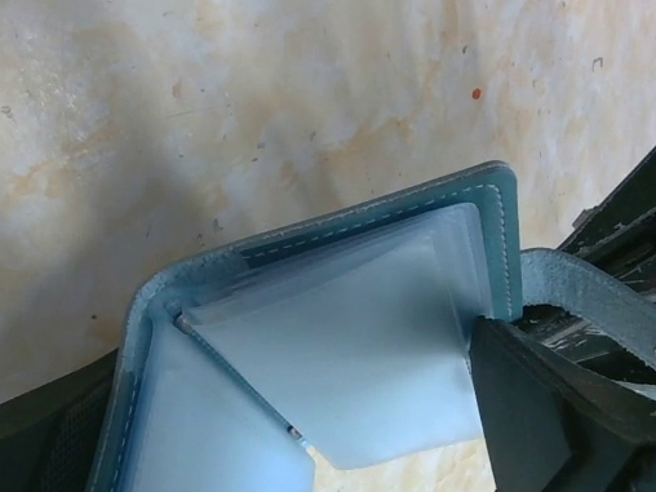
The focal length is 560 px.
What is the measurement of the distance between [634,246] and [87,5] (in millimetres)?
155

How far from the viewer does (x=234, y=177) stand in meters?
0.17

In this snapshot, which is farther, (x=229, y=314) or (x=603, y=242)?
(x=603, y=242)

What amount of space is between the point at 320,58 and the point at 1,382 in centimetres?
13.0

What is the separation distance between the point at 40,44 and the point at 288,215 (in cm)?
8.6

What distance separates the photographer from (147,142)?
0.14 m

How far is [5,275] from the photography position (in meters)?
0.12

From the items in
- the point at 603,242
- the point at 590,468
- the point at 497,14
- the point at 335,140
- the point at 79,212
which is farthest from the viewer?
the point at 497,14

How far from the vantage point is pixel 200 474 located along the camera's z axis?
12.2cm

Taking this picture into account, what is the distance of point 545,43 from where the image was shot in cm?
30.0

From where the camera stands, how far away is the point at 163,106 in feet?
0.48

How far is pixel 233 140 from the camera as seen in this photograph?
163 millimetres

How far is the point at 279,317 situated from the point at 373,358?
3.0 cm

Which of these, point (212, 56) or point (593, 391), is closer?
point (593, 391)

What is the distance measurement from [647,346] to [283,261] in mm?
99

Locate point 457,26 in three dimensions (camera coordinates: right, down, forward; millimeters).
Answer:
(55, -93, 238)

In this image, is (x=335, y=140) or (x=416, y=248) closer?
(x=416, y=248)

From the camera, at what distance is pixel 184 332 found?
0.375ft

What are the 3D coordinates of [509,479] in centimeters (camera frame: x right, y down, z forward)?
(3.6, 4.7, 11.0)

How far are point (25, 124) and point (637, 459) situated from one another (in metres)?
0.13

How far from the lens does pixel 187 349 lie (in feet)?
0.38

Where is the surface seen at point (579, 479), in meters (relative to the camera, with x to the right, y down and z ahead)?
(0.037, 0.035, 0.081)

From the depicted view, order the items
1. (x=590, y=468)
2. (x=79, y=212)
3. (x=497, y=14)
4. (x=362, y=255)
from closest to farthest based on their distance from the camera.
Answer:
1. (x=590, y=468)
2. (x=362, y=255)
3. (x=79, y=212)
4. (x=497, y=14)
